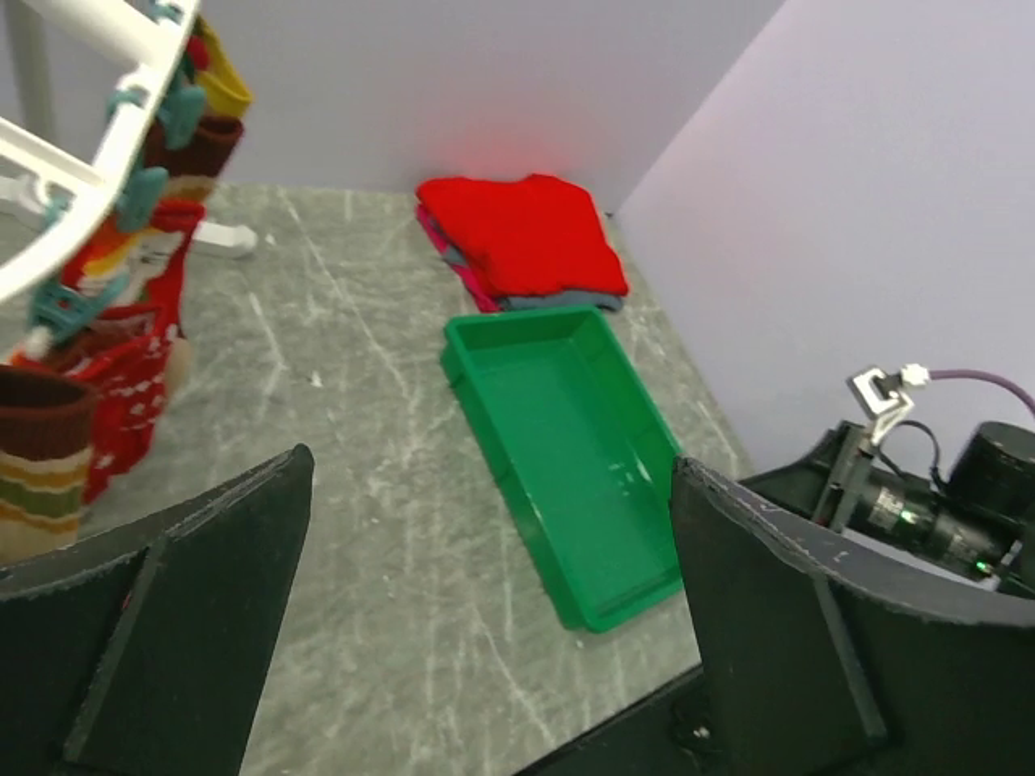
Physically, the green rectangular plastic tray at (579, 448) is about 0.372 meters in length.
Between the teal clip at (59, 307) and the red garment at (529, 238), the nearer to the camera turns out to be the teal clip.
